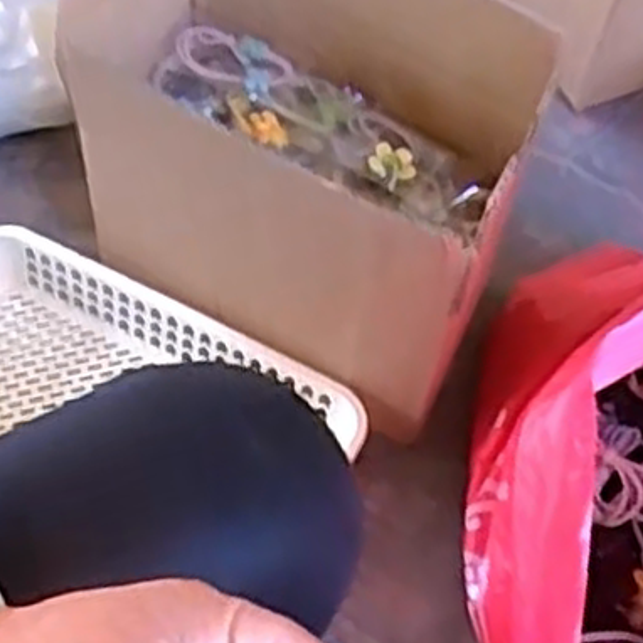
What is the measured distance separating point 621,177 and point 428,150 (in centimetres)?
21.6

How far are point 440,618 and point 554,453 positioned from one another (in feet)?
0.79

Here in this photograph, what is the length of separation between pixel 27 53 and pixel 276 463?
1.200 ft

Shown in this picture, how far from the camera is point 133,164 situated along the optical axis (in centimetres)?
61.7

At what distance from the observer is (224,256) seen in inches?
25.67

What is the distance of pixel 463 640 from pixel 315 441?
9.97 inches

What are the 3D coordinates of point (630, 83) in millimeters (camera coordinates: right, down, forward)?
(220, -170, 841)

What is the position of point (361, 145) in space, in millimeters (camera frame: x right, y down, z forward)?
(22, -98, 648)

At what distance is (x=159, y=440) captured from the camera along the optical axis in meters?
0.43

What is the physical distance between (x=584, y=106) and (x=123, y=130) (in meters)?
0.38

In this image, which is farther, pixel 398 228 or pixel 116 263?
pixel 116 263

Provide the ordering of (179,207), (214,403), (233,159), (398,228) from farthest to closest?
(179,207)
(233,159)
(398,228)
(214,403)

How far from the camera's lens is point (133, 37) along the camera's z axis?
63.7 cm

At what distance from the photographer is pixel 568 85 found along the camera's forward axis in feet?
2.66

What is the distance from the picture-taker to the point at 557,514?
1.381ft

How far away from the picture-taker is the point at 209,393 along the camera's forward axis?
439 millimetres

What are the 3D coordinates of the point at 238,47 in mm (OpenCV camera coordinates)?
(-49, -162, 681)

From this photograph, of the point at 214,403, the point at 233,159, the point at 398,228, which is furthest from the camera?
the point at 233,159

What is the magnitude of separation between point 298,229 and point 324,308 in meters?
0.07

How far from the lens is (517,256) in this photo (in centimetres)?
79.3

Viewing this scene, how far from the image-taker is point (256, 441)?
426mm

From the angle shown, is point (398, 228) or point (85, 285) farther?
point (85, 285)

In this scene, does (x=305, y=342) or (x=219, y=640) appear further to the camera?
(x=305, y=342)
